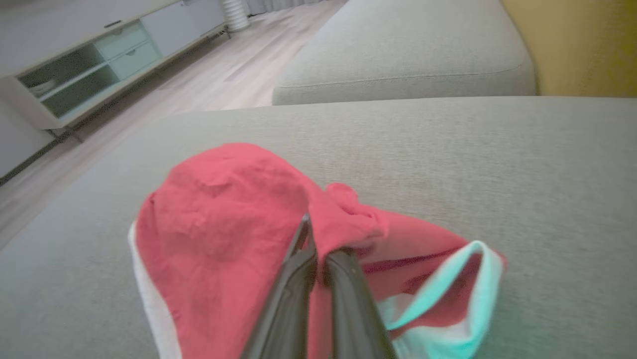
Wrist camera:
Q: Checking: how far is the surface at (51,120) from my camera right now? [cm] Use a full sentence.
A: From the viewpoint of this photo, the surface at (51,120) is 151.2 cm away.
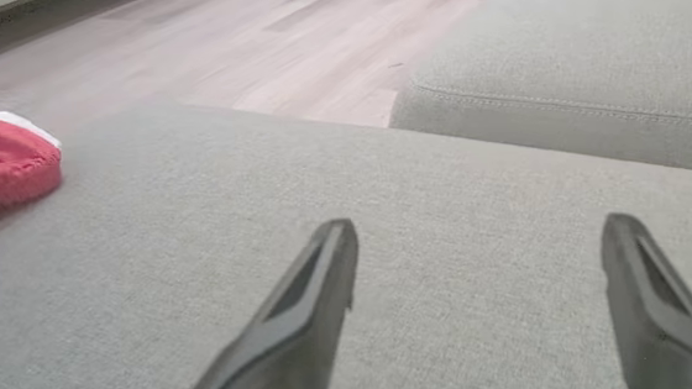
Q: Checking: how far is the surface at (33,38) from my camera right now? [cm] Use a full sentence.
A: From the viewpoint of this photo, the surface at (33,38) is 228.6 cm away.
